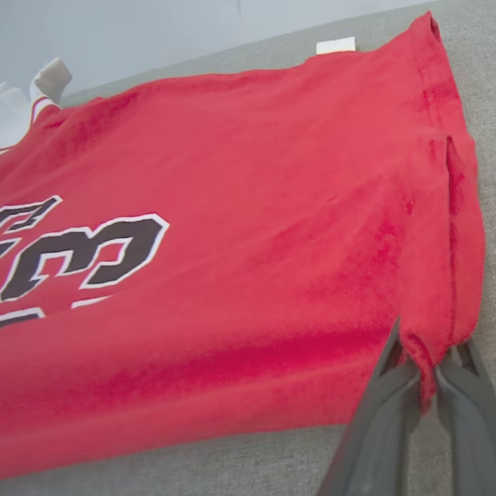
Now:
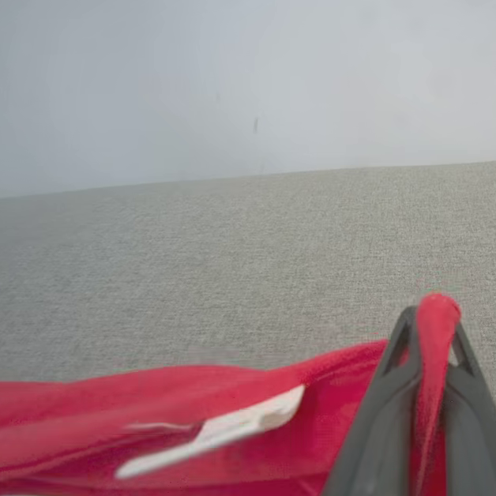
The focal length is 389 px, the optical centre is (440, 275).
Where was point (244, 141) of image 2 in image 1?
[227, 25]
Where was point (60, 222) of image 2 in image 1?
[77, 97]
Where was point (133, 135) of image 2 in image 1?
[119, 36]
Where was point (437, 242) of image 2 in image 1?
hidden
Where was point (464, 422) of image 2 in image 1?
on the gripper
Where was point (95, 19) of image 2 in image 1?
out of view
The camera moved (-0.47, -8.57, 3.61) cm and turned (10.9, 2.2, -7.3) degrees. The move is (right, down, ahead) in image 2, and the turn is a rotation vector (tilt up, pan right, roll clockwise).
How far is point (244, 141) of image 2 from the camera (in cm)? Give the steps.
Match in image 1: (227, 25)
Lens distortion: too large to triangulate
Depth by eye ≈ 48.9 cm
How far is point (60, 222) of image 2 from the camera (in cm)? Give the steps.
Match in image 1: (77, 97)
Lens distortion: too large to triangulate
Depth by eye ≈ 28.8 cm
